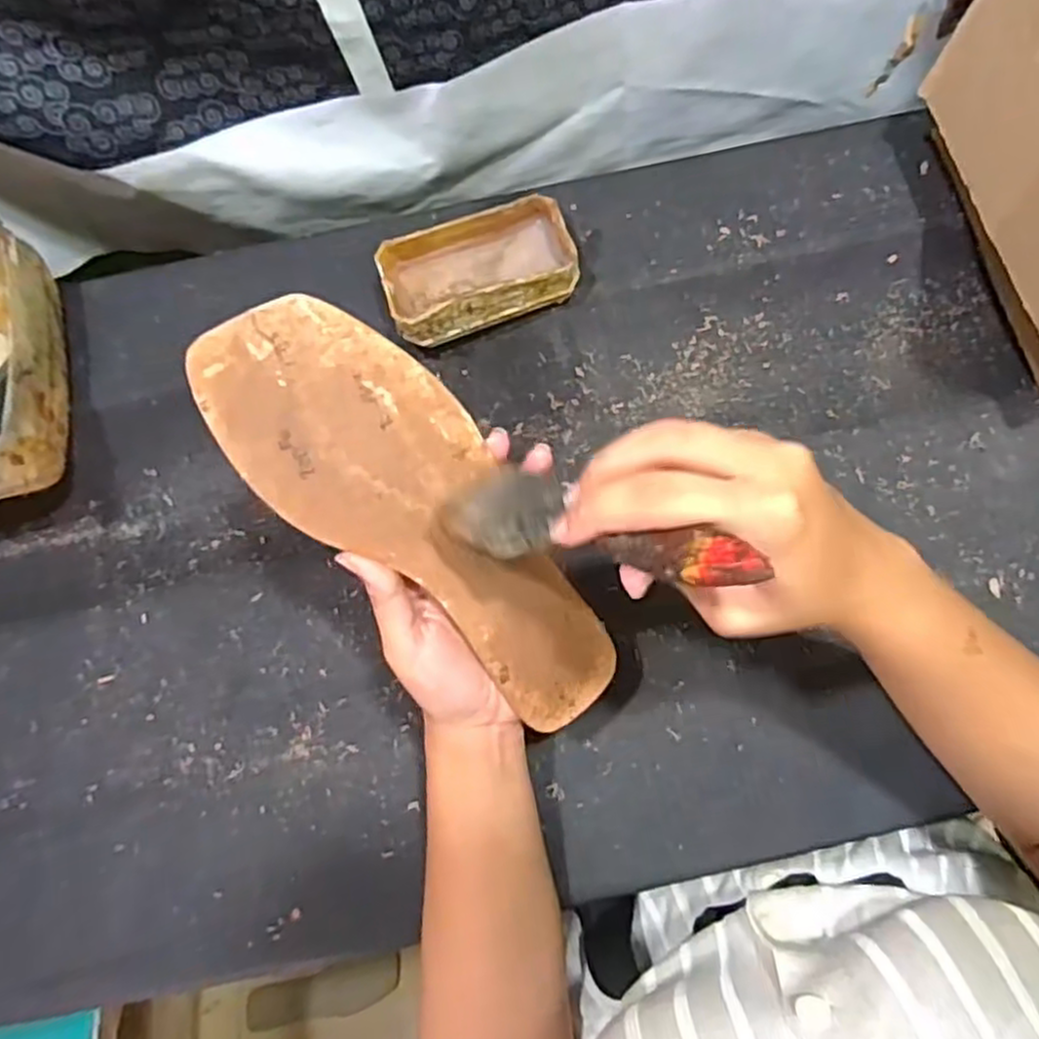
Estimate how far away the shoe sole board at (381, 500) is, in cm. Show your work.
Edge pixels: (210, 329), (612, 682)
Physical size ≈ 25.2 cm
Size in the image = √((612 - 210)² + (682 - 329)²) = 535 px
Focal length ≈ 740 px
Depth = focal length × physical size / size in the image = 740 × 25.2 / 535 = 34.9 cm
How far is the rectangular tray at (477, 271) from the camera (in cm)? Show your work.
Edge pixels: (385, 302), (575, 243)
Physical size ≈ 13.5 cm
Size in the image = √((575 - 385)² + (302 - 243)²) = 199 px
Depth = focal length × physical size / size in the image = 740 × 13.5 / 199 = 50.2 cm
